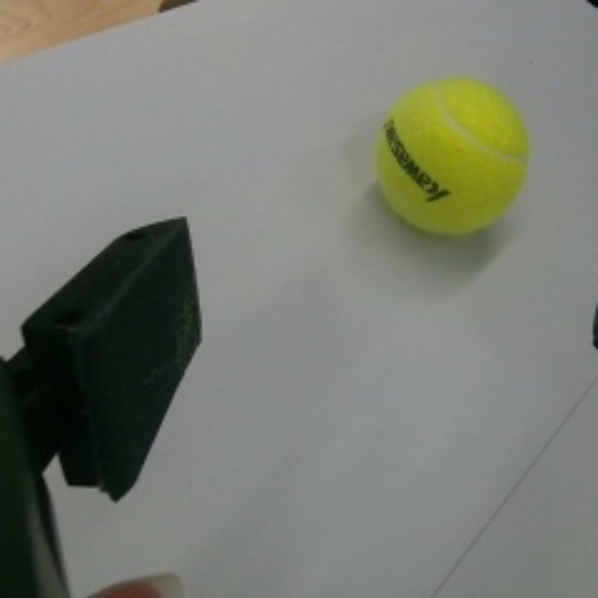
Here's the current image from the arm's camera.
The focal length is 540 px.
From where this photo was taken, how far away is the ball?
A. 8.3in
B. 4.0in
C. 17.0in
Answer: A
2in: is the ball wider than that?
A. Yes
B. No
Answer: A
